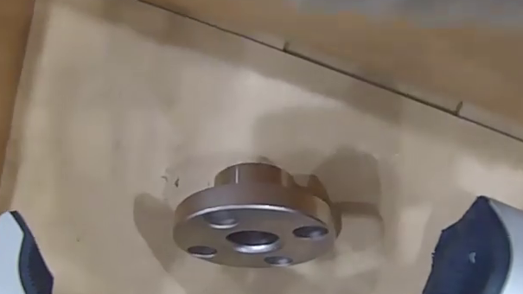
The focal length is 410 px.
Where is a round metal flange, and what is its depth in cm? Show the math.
Location: (257, 219)
Endpoints: (175, 211), (335, 218)
Apparent span = sqrt((335 - 175)^2 + (218 - 211)^2) = 160 px
Actual span ≈ 5.1 cm
Distance from the camera = focal length * actual span / apparent span = 410 * 5.1 / 160 = 13.1 cm
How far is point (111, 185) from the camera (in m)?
0.183
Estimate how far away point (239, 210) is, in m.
0.125
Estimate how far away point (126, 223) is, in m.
0.186
